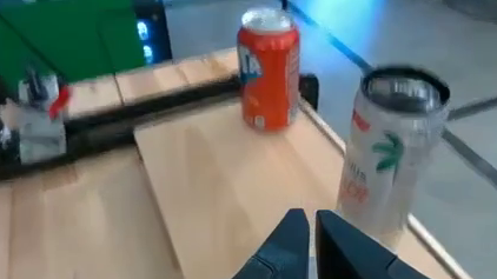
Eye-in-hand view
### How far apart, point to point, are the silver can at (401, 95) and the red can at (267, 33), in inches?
7.2 inches

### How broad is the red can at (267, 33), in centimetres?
6.1 centimetres

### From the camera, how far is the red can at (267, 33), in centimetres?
36.7 centimetres

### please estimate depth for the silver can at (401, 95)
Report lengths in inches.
9.0 inches

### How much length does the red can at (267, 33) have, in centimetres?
12.9 centimetres

